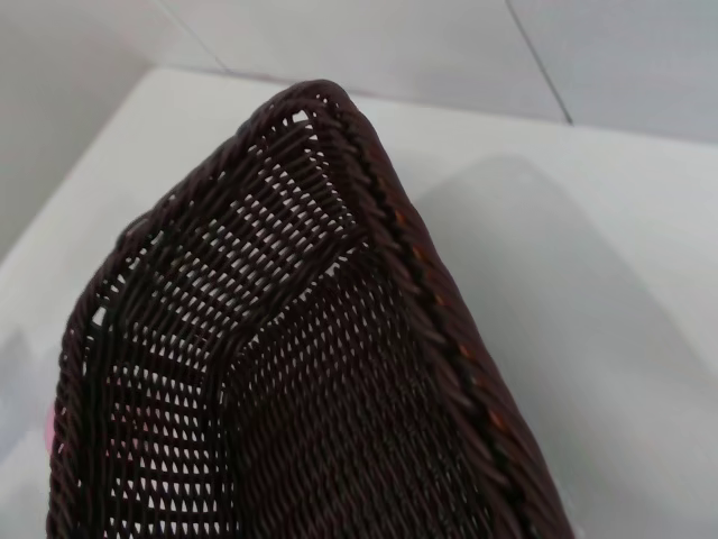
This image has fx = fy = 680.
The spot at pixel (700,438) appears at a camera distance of 29.8 centimetres.
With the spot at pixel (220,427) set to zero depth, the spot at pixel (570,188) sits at -6.4 centimetres.
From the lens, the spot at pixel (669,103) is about 35.0 centimetres away.
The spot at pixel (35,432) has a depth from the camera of 61.2 centimetres.
